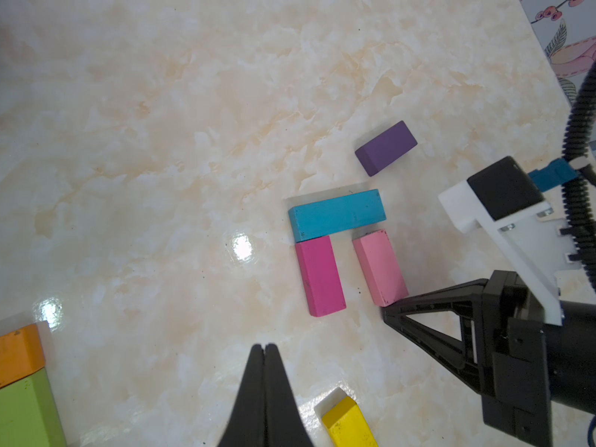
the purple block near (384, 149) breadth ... 1.1 in
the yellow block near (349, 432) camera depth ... 7.7 in
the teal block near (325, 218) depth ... 8.8 in
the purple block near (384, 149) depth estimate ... 9.9 in
